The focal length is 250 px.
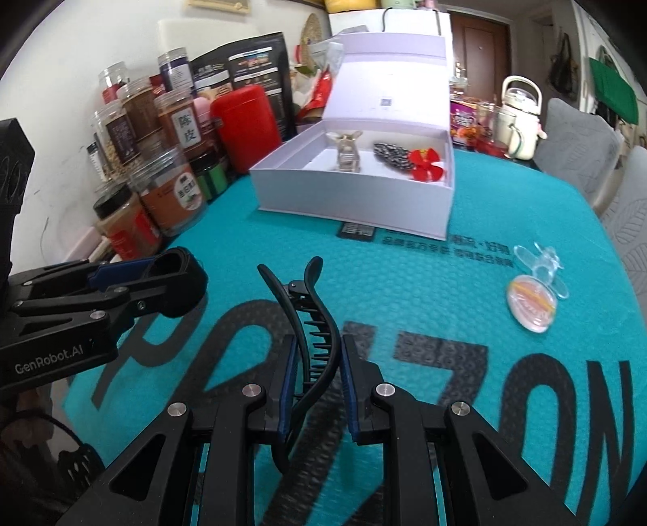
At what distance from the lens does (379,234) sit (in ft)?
0.790

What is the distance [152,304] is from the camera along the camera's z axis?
0.103 metres

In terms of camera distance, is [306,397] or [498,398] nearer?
[306,397]

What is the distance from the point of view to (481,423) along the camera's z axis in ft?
0.180

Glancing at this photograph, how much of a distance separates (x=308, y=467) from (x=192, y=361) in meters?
0.118

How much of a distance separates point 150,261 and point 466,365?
0.746ft

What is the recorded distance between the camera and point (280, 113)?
0.420 meters

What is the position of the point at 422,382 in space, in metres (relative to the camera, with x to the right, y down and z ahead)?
(0.067, 0.067, 0.139)

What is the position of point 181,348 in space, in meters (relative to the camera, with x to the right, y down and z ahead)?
(-0.114, 0.061, 0.180)

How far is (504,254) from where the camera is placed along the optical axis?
197 millimetres

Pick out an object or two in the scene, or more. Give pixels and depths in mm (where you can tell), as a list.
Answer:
- white kettle (519,117)
- band (177,283)
- clear plastic clip (542,263)
- black toothed hair clip (313,319): 125 mm
- round transparent case (531,305)

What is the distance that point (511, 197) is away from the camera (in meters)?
0.258

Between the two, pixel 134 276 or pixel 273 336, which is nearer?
pixel 134 276

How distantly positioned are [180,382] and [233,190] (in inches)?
11.86

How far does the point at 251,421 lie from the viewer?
0.067 metres

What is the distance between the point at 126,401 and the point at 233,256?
18.2cm

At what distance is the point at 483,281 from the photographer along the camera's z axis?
18.2cm

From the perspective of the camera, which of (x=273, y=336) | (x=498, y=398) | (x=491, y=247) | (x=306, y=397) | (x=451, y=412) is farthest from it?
(x=491, y=247)
